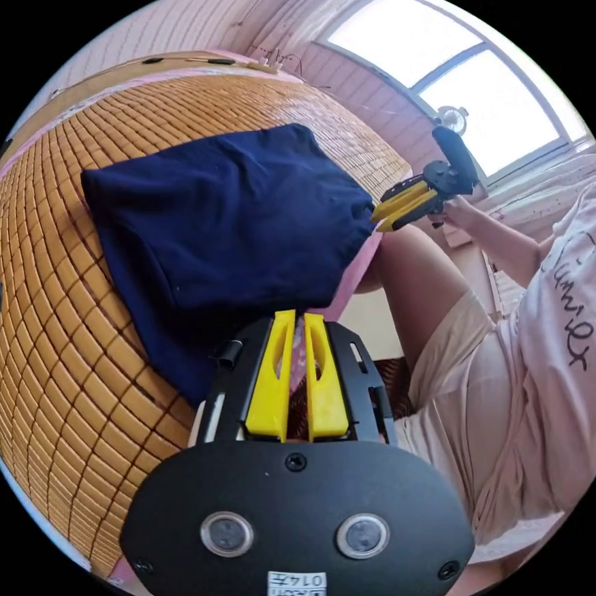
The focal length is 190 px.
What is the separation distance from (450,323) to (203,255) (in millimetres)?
462

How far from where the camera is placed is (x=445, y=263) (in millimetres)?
388

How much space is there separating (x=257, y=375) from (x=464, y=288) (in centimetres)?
49.0

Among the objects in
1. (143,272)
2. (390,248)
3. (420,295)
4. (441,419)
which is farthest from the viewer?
(390,248)

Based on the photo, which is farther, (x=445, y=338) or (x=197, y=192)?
(x=445, y=338)

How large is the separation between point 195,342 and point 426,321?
0.433 metres

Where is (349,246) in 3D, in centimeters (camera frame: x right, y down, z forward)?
(10.0, -10.1, 35.8)

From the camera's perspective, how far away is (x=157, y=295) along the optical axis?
0.178 meters

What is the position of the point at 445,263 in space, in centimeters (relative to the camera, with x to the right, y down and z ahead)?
(36.5, -9.1, 38.8)

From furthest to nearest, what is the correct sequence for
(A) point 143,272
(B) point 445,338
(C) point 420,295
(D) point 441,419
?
(C) point 420,295 → (B) point 445,338 → (D) point 441,419 → (A) point 143,272

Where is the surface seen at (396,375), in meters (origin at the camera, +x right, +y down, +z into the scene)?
(0.246, 0.191, 0.417)

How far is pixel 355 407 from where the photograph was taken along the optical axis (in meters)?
0.063

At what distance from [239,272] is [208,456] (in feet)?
0.723

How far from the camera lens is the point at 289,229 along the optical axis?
0.300 meters

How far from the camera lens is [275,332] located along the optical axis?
0.102 m

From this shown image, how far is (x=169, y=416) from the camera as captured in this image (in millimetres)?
148

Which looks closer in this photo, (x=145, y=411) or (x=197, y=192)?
(x=145, y=411)

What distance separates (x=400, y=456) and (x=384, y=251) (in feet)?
1.745

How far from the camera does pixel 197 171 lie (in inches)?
10.05

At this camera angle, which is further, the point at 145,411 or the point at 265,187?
the point at 265,187

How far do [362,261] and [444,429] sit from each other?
0.370 meters

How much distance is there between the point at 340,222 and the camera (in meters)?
0.366

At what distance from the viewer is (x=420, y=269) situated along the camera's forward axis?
40.6 cm
